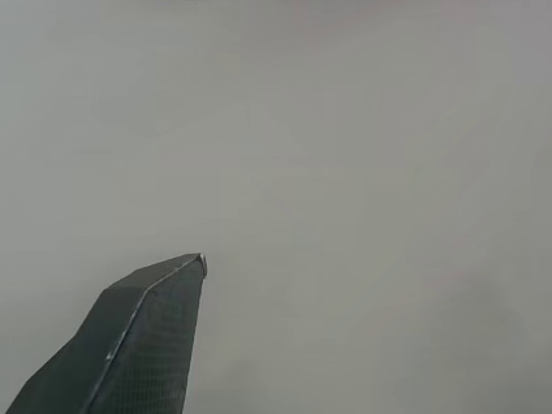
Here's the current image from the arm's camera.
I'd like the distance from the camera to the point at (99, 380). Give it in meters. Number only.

0.060

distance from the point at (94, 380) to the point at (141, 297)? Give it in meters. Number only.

0.015

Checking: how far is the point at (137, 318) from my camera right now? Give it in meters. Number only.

0.069

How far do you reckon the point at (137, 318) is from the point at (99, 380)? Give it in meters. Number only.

0.011

